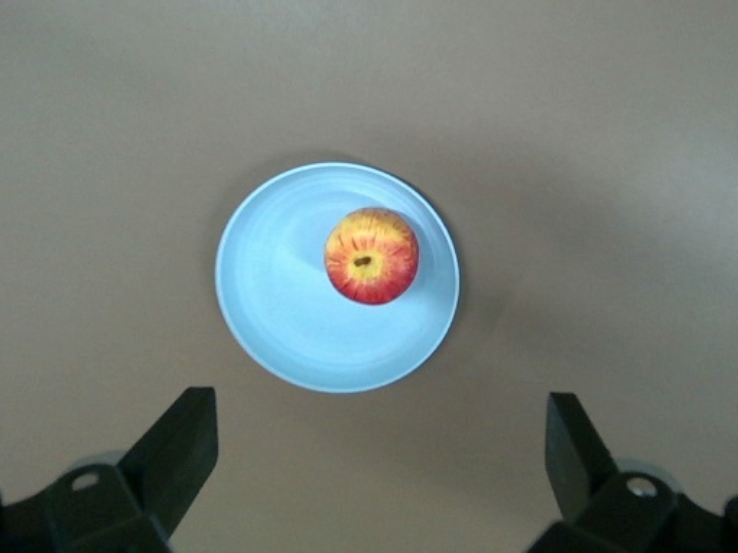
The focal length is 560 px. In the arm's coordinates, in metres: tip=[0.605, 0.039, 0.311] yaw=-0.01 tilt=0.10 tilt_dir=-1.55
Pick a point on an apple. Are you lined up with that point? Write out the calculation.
Apple: at (373, 249)
Where the gripper would land: (402, 229)
Error right in the picture: about -0.022 m
Error up in the picture: about -0.012 m
Picture right, in the arm's axes = (cos(yaw), sin(yaw)) = (cos(-0.01), sin(-0.01)) = (1.000, -0.010)
Picture up, in the arm's axes = (-sin(yaw), cos(yaw)) = (0.010, 1.000)
Move = error right * picture right + error up * picture up = -0.022 * (1.000, -0.010) + (-0.012) * (0.010, 1.000) = (-0.022, -0.012) m
New position = tip + move = (0.605, 0.039) + (-0.022, -0.012) = (0.583, 0.027) m
Length of the move = sqrt((-0.022)^2 + (-0.012)^2) = 0.025 m
Lined up (within 0.02 m)? 0.025 >= 0.02, so no
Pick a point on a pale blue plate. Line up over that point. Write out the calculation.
Pale blue plate: at (324, 342)
Where the gripper would land: (402, 229)
Error right in the picture: about -0.073 m
Error up in the picture: about -0.111 m
Picture right, in the arm's axes = (cos(yaw), sin(yaw)) = (cos(-0.01), sin(-0.01)) = (1.000, -0.010)
Picture up, in the arm's axes = (-sin(yaw), cos(yaw)) = (0.010, 1.000)
Move = error right * picture right + error up * picture up = -0.073 * (1.000, -0.010) + (-0.111) * (0.010, 1.000) = (-0.074, -0.110) m
New position = tip + move = (0.605, 0.039) + (-0.074, -0.110) = (0.531, -0.071) m
Length of the move = sqrt((-0.074)^2 + (-0.110)^2) = 0.133 m
Lined up before the move (within 0.02 m)? 0.133 >= 0.02, so no
